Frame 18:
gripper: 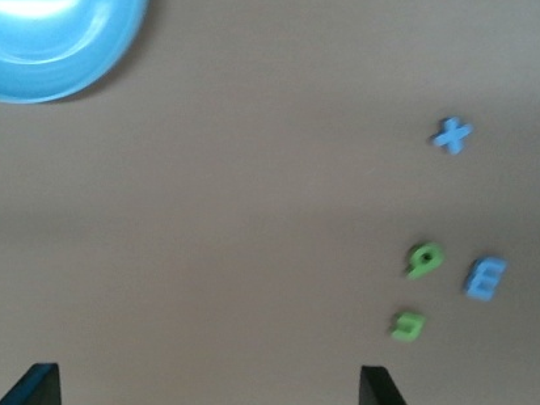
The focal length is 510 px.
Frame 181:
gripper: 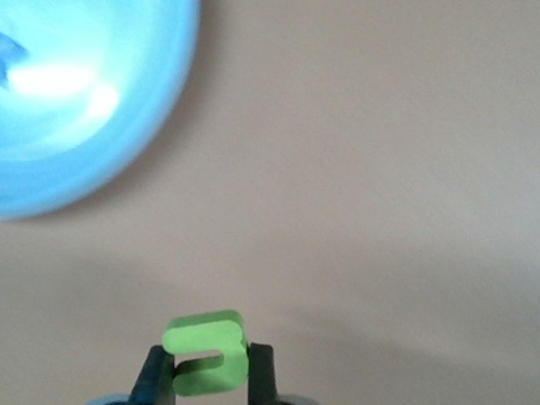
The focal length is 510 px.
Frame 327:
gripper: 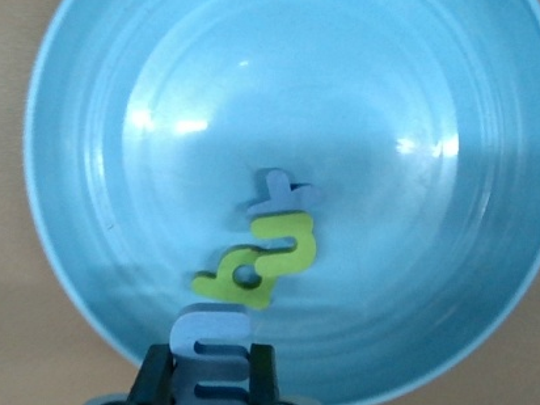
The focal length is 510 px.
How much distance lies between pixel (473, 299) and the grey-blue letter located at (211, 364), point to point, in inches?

roughly 4.5 in

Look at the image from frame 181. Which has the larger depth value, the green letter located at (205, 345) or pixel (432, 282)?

Pixel (432, 282), by depth.

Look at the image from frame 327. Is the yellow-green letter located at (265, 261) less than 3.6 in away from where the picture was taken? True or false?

False

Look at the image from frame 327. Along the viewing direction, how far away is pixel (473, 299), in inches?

8.1 in, roughly.

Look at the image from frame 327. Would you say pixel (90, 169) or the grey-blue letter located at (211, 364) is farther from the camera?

Pixel (90, 169), by depth.

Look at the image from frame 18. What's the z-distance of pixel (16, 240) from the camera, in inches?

Its depth is about 17.2 in.

